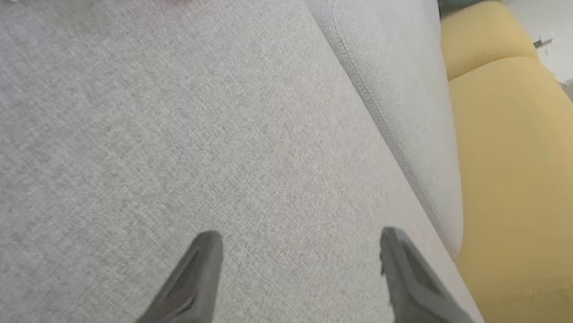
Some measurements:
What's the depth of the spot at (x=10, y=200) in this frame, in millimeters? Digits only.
119

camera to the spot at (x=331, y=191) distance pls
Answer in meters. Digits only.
0.268

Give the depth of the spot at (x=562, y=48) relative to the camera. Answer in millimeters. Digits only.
1988

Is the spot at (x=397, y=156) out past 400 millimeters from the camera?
Yes.

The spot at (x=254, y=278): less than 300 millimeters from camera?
Yes.

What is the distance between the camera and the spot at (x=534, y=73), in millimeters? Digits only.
1359

